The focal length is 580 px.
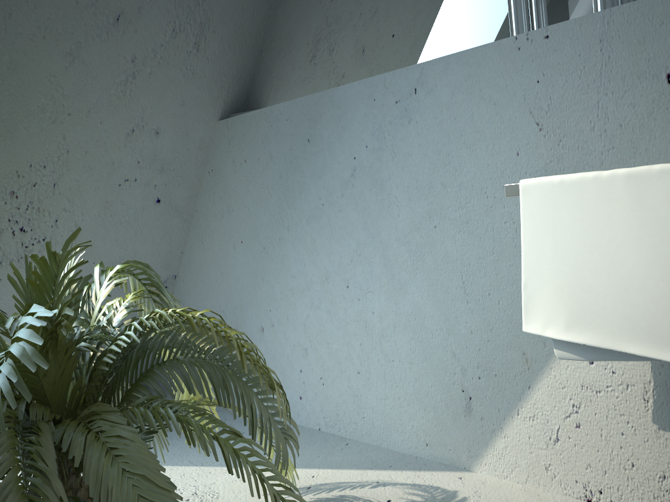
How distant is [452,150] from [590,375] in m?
0.70

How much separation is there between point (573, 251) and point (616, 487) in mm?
675

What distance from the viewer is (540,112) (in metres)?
1.45

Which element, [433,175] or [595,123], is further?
[433,175]

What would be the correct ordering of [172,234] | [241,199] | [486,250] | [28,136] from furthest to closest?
[172,234]
[241,199]
[28,136]
[486,250]

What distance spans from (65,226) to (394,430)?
1380mm

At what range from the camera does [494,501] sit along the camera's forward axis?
62.7 inches

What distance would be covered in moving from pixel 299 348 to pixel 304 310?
160 mm

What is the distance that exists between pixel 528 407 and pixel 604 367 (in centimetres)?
25

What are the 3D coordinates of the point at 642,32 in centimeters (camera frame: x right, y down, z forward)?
(67, -48, 127)

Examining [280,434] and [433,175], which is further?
[433,175]

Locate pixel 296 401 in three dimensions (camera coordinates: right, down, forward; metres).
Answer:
(-0.15, 0.59, 2.28)

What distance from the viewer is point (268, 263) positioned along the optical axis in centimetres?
225

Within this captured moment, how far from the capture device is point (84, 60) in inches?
70.7

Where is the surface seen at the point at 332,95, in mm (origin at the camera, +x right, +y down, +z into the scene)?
(-10, -508, 1890)

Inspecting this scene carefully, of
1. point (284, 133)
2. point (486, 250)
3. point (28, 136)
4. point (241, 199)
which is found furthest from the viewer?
point (241, 199)

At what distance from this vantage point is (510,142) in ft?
4.96

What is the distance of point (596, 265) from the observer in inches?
47.9

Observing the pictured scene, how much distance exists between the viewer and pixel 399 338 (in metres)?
1.87

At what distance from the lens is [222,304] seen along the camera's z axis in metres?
2.50

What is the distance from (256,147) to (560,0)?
3.75ft

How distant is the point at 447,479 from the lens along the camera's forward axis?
1740mm

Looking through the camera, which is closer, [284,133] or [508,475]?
[508,475]
